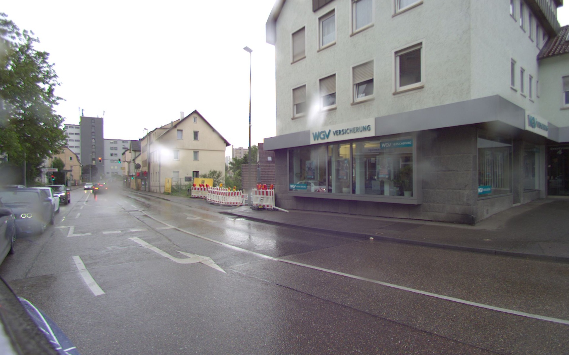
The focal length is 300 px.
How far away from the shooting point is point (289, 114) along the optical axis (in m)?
15.3

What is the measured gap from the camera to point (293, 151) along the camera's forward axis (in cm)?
1503

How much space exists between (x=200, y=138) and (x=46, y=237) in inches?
1416

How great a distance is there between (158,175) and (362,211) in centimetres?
3677

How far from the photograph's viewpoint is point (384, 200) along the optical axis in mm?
10581

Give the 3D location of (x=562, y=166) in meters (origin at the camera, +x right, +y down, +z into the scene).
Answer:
(15.90, -0.57, 16.63)

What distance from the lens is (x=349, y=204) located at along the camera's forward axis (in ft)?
40.2

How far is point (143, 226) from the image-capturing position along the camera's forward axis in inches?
437

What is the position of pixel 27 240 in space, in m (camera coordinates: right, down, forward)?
(-7.20, 1.78, 8.42)

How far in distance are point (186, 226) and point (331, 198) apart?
112 ft

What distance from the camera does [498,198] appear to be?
10.1 metres

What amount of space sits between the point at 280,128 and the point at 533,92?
1198 cm

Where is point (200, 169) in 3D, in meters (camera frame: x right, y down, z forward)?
(-11.70, -0.98, 43.49)

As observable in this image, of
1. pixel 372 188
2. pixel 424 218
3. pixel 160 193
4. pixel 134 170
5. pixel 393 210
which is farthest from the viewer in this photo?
pixel 134 170

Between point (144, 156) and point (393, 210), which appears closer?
point (393, 210)

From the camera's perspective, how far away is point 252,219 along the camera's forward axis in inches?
510

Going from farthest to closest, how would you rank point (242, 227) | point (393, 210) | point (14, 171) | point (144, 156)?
point (144, 156) → point (14, 171) → point (242, 227) → point (393, 210)

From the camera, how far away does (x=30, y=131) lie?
23.1 meters

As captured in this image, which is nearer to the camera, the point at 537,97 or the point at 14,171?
the point at 537,97

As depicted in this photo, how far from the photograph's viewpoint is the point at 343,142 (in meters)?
12.0

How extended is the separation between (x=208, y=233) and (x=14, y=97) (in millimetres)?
26676

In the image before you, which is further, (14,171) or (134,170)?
(134,170)

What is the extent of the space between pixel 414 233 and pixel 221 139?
3841 centimetres
